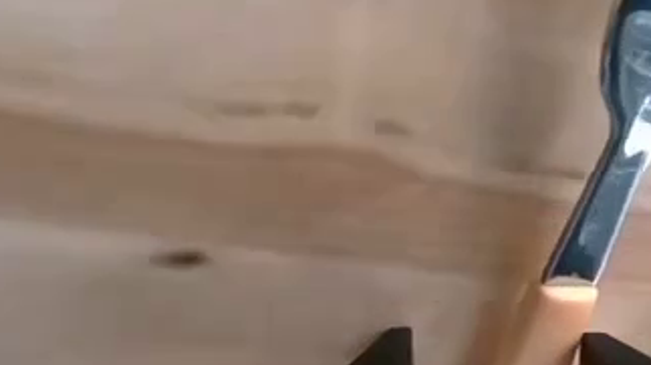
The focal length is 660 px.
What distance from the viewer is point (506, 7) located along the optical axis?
8.1 cm

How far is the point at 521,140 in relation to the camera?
9.1 cm

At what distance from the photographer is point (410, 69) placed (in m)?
0.084

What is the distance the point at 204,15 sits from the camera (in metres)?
0.079

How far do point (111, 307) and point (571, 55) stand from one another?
7.4cm

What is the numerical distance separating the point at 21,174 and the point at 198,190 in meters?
0.020

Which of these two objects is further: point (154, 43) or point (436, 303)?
point (436, 303)

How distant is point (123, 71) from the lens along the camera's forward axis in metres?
0.082

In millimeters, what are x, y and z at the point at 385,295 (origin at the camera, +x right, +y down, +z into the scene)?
(10, 18, 104)

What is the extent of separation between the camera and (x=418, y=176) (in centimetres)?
9.3

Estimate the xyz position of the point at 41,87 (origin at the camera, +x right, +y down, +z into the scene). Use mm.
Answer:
(-31, -10, 82)

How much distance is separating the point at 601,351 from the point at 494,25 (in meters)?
0.049

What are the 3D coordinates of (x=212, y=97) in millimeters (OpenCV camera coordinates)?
(-13, -10, 84)

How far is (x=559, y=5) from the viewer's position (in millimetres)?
81

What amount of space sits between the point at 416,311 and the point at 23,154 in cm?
6.0

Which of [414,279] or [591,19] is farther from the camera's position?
[414,279]

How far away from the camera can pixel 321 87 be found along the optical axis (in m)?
0.085

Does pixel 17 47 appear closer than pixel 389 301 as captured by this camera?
Yes

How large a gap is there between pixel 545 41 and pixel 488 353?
5.9 centimetres

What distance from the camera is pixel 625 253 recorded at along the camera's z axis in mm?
104

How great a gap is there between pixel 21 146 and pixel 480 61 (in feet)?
0.186
